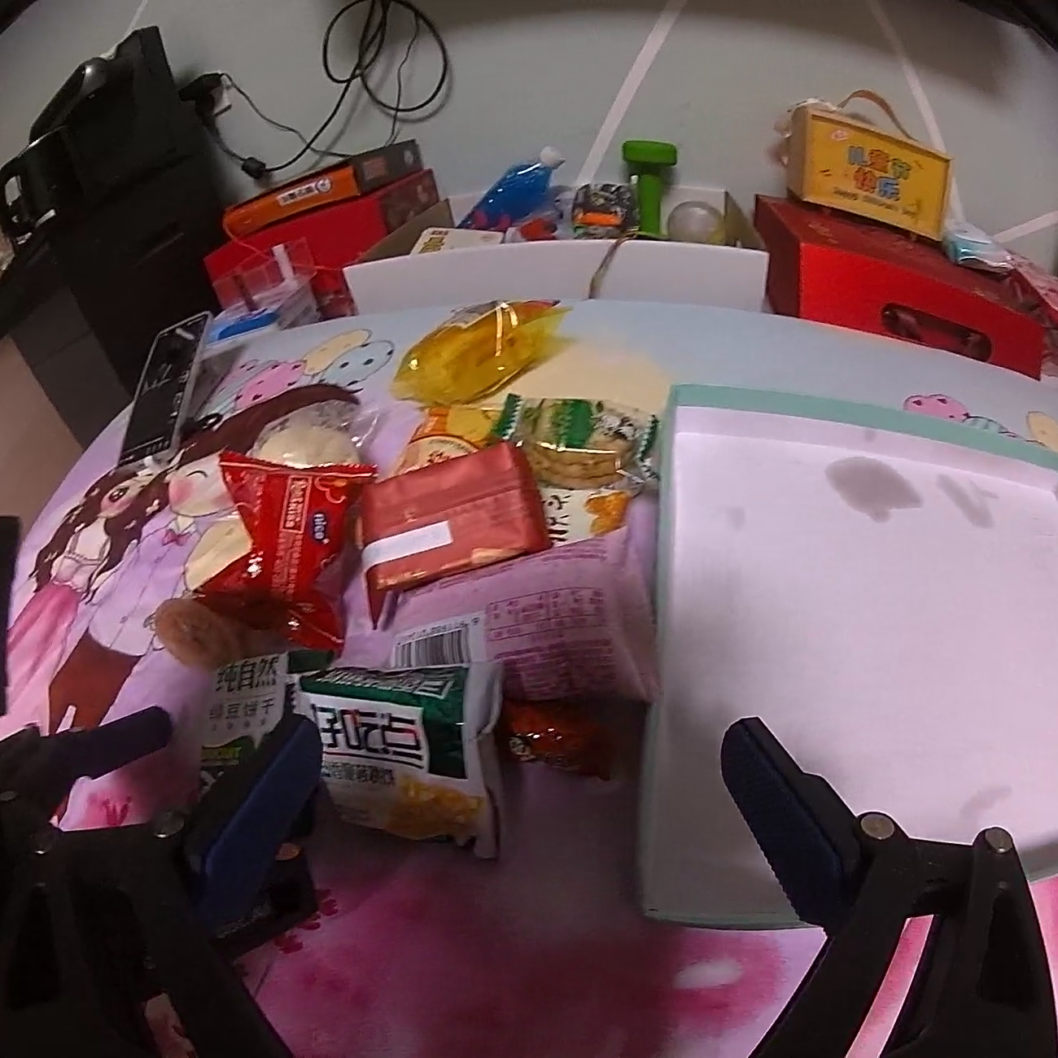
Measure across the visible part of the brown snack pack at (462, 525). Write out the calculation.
Actual size: about 7.0 cm
Endpoints: (362, 558), (540, 500)
Apparent size = sqrt((540 - 362)^2 + (558 - 500)^2) = 187 px
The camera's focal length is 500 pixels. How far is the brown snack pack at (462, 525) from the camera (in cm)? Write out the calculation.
Depth = focal length * actual size / apparent size = 500 * 7.0 / 187 = 18.7 cm
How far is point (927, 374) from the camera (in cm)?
26.3
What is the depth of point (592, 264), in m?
0.371
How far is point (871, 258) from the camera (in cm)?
31.1
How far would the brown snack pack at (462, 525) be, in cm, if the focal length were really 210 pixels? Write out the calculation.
Depth = focal length * actual size / apparent size = 210 * 7.0 / 187 = 7.9 cm
